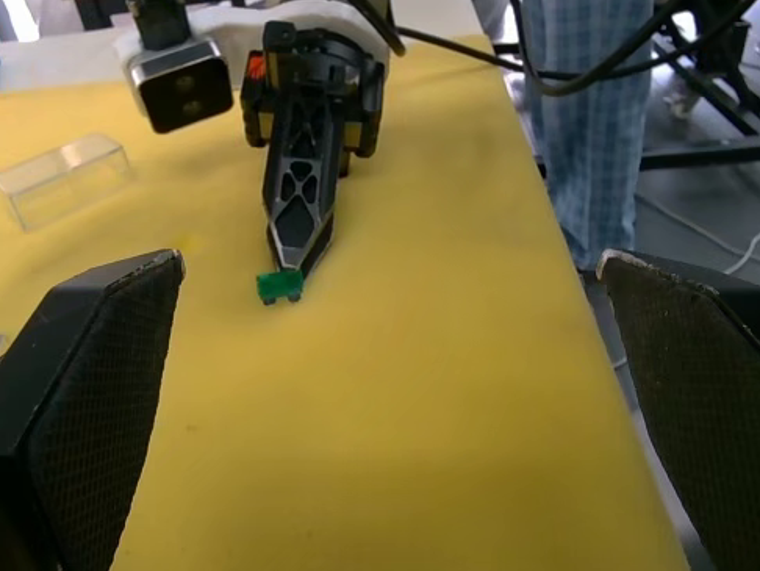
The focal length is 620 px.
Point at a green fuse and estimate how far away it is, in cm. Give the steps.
Location: (274, 285)
Endpoints: (257, 287), (302, 287)
Apparent size = 302 − 257 = 45 px
Actual size ≈ 1.8 cm
Depth = focal length × actual size ÷ apparent size = 620 × 1.8 ÷ 45 = 24.8 cm
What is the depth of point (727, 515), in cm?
7.1
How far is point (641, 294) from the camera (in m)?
0.092
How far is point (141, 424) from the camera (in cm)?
8.2
